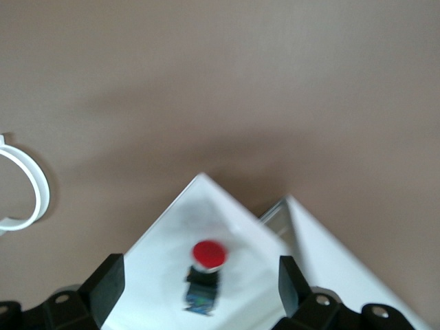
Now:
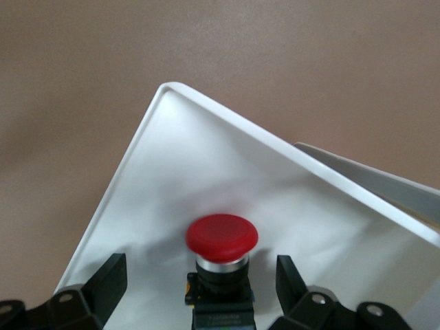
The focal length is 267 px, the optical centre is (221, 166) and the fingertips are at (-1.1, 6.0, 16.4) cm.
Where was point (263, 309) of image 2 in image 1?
[226, 295]
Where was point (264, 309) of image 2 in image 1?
[226, 295]
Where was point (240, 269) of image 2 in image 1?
[214, 272]
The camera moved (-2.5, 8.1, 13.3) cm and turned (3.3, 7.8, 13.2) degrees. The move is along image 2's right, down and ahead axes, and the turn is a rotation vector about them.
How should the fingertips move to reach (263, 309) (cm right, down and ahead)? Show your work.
Match in image 1: (226, 295)
Lens distortion: small
With the camera's turn undone = (226, 295) rotated by (-3.3, -7.8, -13.2) degrees = (222, 314)
Parallax in x = 222 - 263 = -41 px
Pixels from centre = 222 - 221 = 1 px
Depth = (focal length * move right - pixels from centre * move ahead) / parallax = (267 * (-2.5) - 1 * 13.3) / (-41) = (-667.5 - 13.3) / (-41) = -680.8 / (-41) = 16.6 cm
Right of the camera = (x - centre x) * depth / focal length = (263 - 221) * 16.6 / 267 = 2.6 cm
Down from the camera = (y - centre y) * depth / focal length = (309 - 166) * 16.6 / 267 = 8.9 cm
Offset = (right, down, depth) - fingertips = (2.6, 8.9, 16.6) - (-1.1, 6.0, 16.4) = (3.7, 2.9, 0.2) cm
Between the fingers? no
